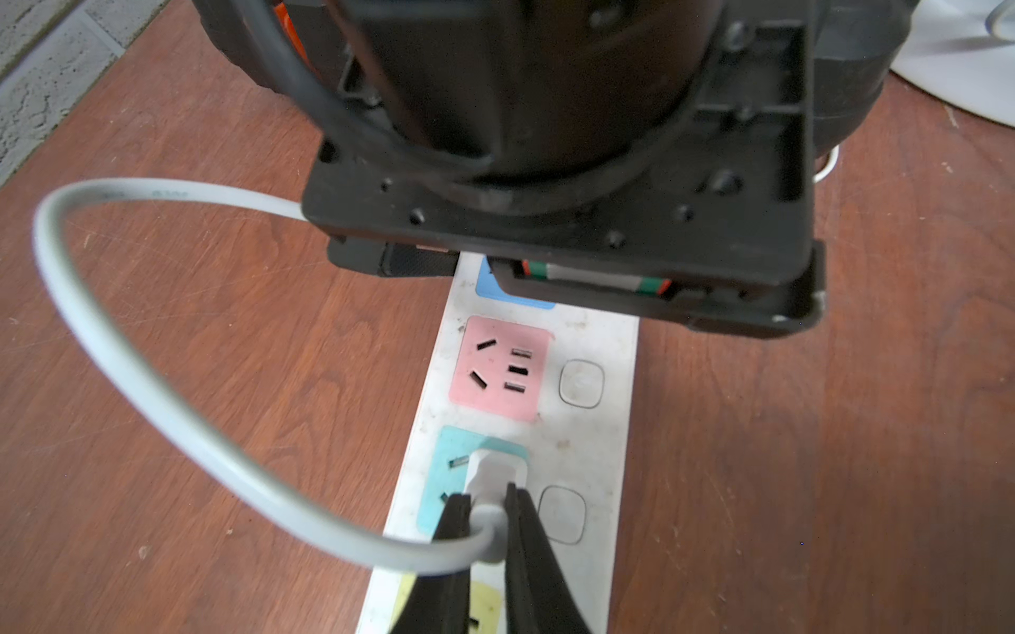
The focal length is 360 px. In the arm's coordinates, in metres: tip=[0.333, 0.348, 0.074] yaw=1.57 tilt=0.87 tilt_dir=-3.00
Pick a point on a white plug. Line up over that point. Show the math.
White plug: at (488, 498)
Going straight down, the gripper lands at: (496, 516)
Error right in the picture ≈ 0.000 m
Error up in the picture ≈ 0.005 m
Picture right, in the arm's axes = (cos(yaw), sin(yaw)) = (cos(1.57), sin(1.57)) = (0.001, 1.000)
Picture up, in the arm's axes = (-sin(yaw), cos(yaw)) = (-1.000, 0.001)
Move = error right × picture right + error up × picture up = 0.000 × (0.001, 1.000) + 0.005 × (-1.000, 0.001) = (-0.005, 0.000) m
New position = tip + move = (0.333, 0.348) + (-0.005, 0.000) = (0.328, 0.348) m
Length of the move = √((-0.005)² + 0.000²) = 0.005 m
Lined up before moving (within 0.02 m)? 0.005 < 0.02, so yes
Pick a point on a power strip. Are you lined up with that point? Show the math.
Power strip: at (572, 445)
Going straight down, the gripper lands at: (496, 516)
Error right in the picture ≈ 0.022 m
Error up in the picture ≈ 0.019 m
Picture right, in the arm's axes = (cos(yaw), sin(yaw)) = (cos(1.57), sin(1.57)) = (0.001, 1.000)
Picture up, in the arm's axes = (-sin(yaw), cos(yaw)) = (-1.000, 0.001)
Move = error right × picture right + error up × picture up = 0.022 × (0.001, 1.000) + 0.019 × (-1.000, 0.001) = (-0.019, 0.022) m
New position = tip + move = (0.333, 0.348) + (-0.019, 0.022) = (0.314, 0.370) m
Length of the move = √((-0.019)² + 0.022²) = 0.029 m
Lined up (within 0.02 m)? 0.029 ≥ 0.02, so no
